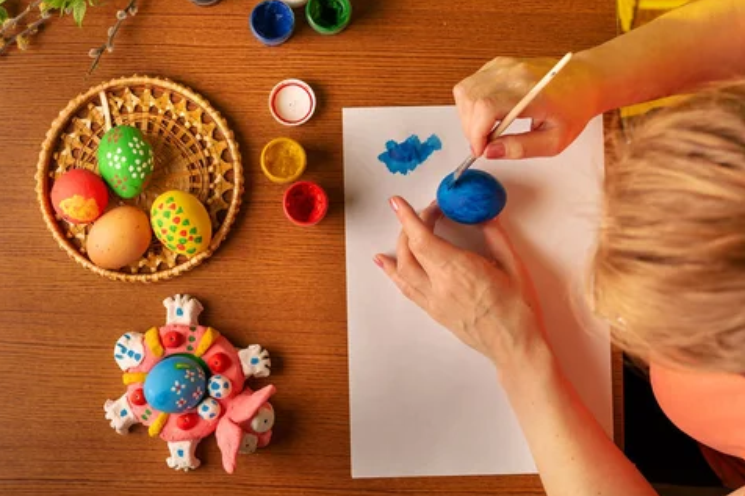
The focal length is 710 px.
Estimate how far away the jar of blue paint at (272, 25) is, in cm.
84.0
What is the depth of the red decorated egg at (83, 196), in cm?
79.0
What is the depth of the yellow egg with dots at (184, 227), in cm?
78.5
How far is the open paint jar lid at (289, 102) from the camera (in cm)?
84.7
